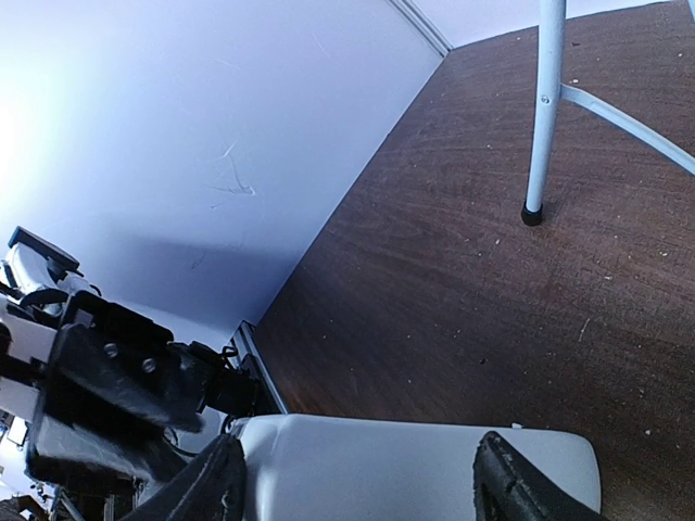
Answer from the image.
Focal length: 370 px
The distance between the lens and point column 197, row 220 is 0.611 m.
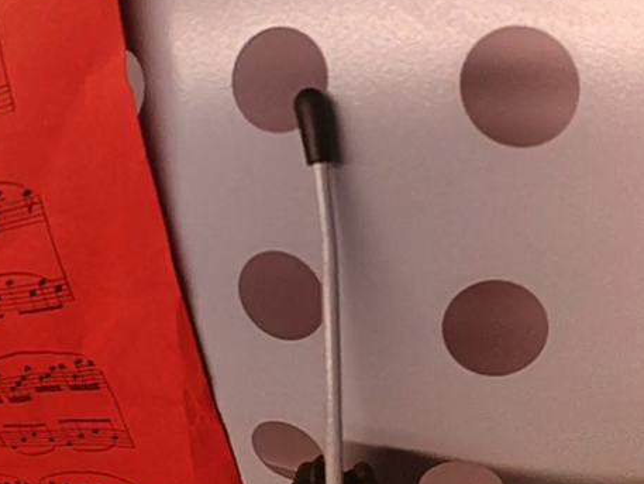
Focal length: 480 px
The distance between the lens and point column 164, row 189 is 0.100 m.
